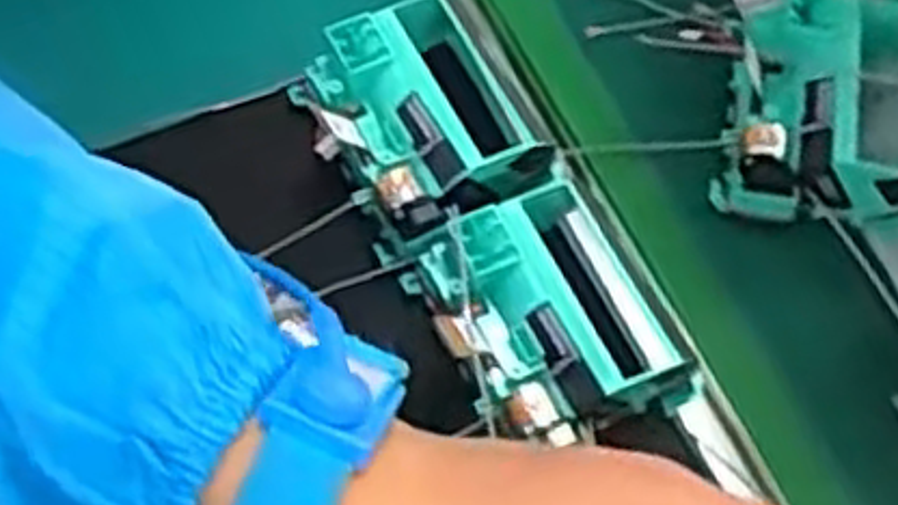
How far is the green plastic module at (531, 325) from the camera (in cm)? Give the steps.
Edge pixels: (469, 211), (600, 428)
Physical size ≈ 7.3 cm
Size in pixels = √((600 − 469)² + (428 − 211)²) = 253 px
Focal length ≈ 1350 px
Distance from the camera = focal length × physical size / size in pixels = 1350 × 7.3 / 253 = 39.0 cm
